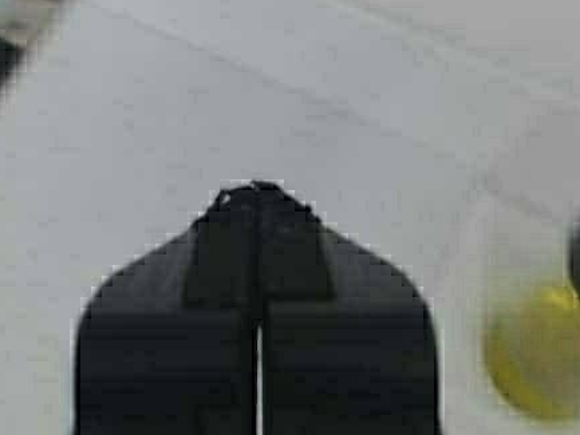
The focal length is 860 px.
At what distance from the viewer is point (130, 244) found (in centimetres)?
53.4

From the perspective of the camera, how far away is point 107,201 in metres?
0.55

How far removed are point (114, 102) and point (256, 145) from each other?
0.10m

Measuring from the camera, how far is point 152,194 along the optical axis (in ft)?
1.81

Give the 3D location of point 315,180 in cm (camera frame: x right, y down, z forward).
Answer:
(1.7, -2.4, 55.9)

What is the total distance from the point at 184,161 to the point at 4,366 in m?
0.17

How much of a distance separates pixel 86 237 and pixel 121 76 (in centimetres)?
11.6

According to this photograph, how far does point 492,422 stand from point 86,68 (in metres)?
0.34

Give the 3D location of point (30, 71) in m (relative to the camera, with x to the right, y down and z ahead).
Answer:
(-0.175, -0.098, 0.572)

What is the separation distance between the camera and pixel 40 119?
1.847 feet

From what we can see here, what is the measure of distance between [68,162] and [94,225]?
1.88 inches

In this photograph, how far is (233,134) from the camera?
56.7 cm

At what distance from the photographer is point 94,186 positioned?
548mm

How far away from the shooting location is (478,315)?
537mm

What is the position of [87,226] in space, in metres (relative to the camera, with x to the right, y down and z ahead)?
(-0.126, 0.006, 0.536)

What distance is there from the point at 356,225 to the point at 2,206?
0.729ft

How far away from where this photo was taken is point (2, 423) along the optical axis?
18.94 inches

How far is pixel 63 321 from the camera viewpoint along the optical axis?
1.670 ft
